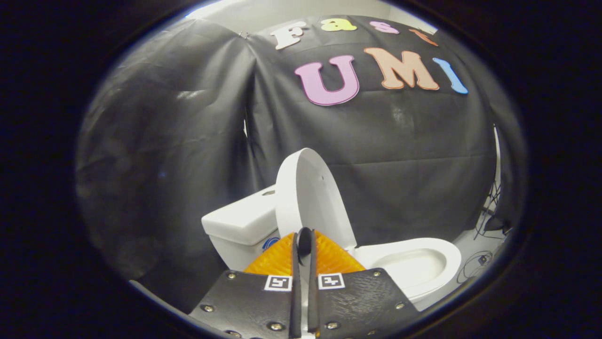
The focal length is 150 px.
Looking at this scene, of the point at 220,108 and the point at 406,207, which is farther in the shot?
the point at 406,207

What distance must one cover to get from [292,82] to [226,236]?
89.2cm

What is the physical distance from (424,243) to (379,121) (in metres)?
0.61

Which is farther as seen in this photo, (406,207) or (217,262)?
(406,207)

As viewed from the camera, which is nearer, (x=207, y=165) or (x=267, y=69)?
(x=207, y=165)

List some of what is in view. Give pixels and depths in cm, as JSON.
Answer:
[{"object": "tank", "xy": [242, 219], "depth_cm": 19.4}]

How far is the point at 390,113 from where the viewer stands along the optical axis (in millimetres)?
589

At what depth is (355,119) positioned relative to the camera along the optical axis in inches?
25.95

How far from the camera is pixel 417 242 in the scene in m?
0.37

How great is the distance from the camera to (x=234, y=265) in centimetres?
23.3

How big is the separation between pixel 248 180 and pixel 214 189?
18.8cm

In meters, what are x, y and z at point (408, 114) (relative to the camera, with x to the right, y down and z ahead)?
(0.486, -0.333, 0.554)

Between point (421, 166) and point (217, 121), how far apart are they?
917 millimetres

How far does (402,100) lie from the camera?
546mm

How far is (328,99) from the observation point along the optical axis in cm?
68.5

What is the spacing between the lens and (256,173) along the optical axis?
680mm

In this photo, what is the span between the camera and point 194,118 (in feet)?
1.43

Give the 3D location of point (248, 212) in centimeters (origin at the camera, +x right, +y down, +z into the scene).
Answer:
(-8.9, 6.6, 22.2)
